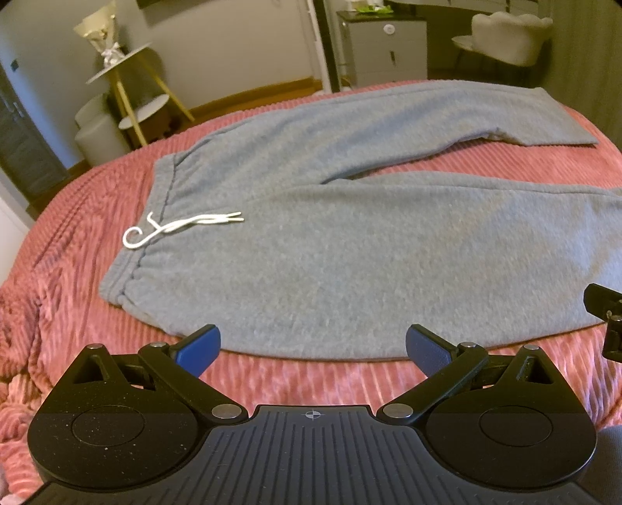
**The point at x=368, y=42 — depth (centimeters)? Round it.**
Approximately 114 cm.

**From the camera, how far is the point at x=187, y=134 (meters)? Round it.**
Approximately 0.60 m.

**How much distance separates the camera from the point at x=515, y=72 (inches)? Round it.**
Approximately 49 in.

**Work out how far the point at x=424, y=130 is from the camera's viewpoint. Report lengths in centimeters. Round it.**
Approximately 46 cm.

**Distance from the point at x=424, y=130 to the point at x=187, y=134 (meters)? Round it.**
Approximately 0.53 m.

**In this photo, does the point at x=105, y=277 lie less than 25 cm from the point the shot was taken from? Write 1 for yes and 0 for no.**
0

